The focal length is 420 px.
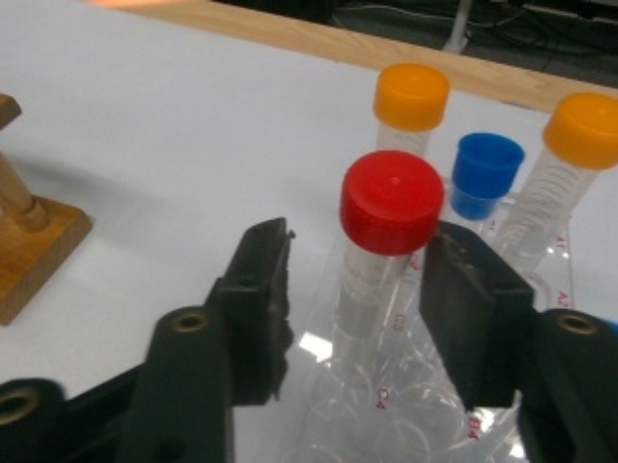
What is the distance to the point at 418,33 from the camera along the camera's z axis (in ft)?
5.483

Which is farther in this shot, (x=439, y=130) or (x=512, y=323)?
(x=439, y=130)

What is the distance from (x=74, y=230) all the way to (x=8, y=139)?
0.120 m

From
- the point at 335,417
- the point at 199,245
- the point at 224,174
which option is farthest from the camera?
the point at 224,174

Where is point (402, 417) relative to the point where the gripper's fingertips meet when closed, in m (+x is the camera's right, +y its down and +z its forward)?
(0.028, 0.069, 0.058)

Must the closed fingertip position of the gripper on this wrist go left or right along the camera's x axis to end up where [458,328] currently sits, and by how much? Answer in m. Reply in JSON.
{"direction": "right", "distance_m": 0.018}

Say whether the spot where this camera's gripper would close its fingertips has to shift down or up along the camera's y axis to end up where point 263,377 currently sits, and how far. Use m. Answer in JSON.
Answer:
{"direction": "down", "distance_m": 0.020}

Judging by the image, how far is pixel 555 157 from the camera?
0.115 metres

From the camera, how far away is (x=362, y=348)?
0.126m

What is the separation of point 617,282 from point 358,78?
229mm

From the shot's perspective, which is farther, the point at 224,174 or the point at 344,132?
the point at 344,132

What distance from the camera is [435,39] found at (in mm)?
1648

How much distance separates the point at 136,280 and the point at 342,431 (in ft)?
0.417

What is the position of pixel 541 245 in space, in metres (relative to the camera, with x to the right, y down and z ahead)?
(0.079, 0.005, 0.140)

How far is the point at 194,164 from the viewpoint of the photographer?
274 mm

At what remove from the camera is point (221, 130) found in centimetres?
29.7

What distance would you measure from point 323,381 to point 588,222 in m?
0.181

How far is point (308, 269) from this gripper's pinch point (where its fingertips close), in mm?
112

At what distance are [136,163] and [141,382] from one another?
247mm

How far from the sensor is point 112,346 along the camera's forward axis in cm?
19.6

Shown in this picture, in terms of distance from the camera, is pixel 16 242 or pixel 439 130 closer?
pixel 16 242

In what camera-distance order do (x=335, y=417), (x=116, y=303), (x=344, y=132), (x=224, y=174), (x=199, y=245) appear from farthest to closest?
(x=344, y=132) → (x=224, y=174) → (x=199, y=245) → (x=116, y=303) → (x=335, y=417)

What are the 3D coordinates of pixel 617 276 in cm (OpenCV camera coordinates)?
(16.2, 2.4, 21.8)

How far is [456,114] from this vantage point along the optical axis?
12.09 inches

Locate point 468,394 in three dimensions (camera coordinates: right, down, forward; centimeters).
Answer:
(2.9, 3.0, 7.6)

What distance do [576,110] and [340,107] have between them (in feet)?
0.715

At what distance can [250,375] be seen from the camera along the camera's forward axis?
0.076 meters
